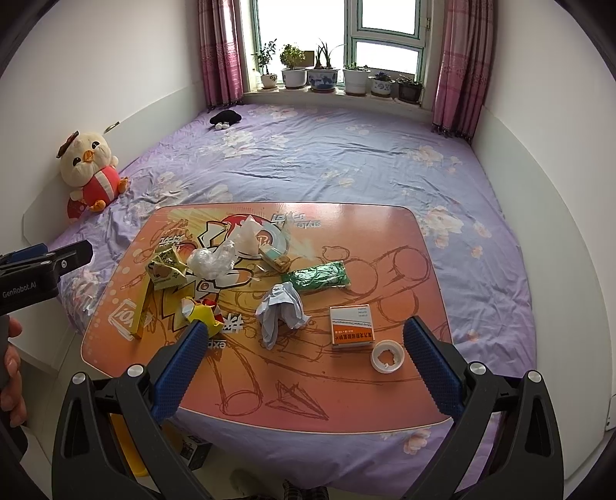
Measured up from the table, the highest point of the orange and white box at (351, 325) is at 0.02 m.
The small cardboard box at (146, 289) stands 0.02 m high.
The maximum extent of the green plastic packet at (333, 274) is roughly 0.09 m.
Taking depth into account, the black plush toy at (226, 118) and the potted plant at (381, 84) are 1.11 m apart.
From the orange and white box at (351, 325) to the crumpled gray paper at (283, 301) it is 0.09 m.
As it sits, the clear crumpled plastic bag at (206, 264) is 0.04 m tall.
